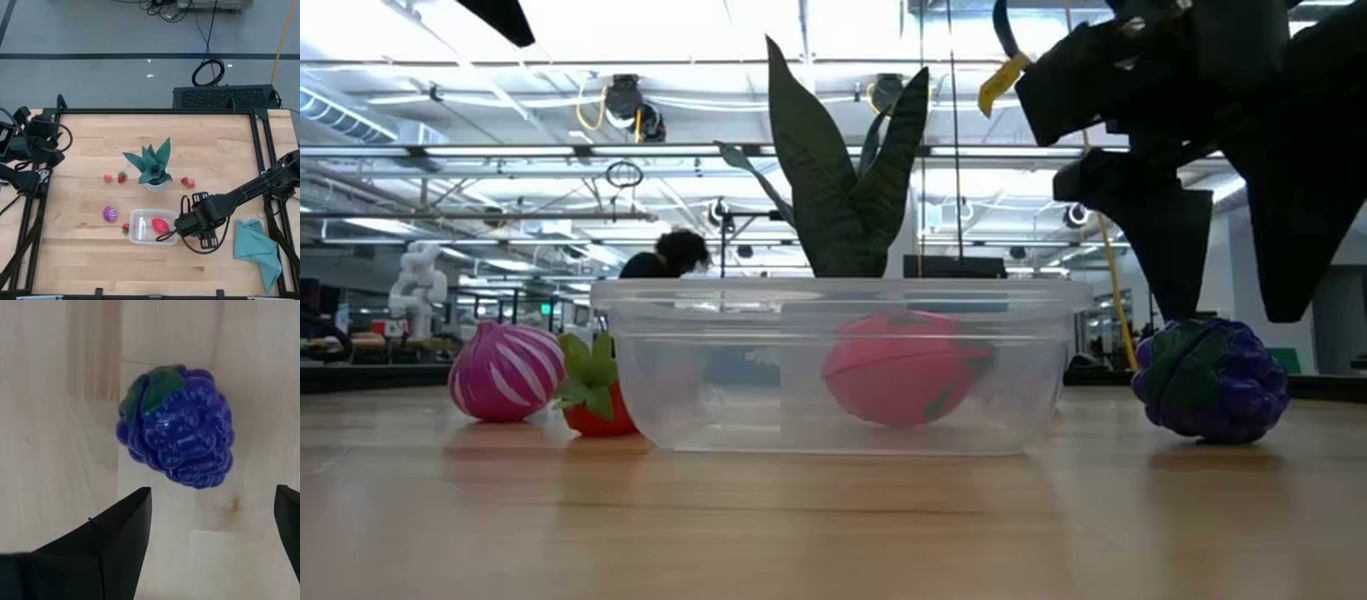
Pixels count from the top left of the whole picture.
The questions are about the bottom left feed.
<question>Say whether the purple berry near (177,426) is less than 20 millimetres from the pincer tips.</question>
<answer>no</answer>
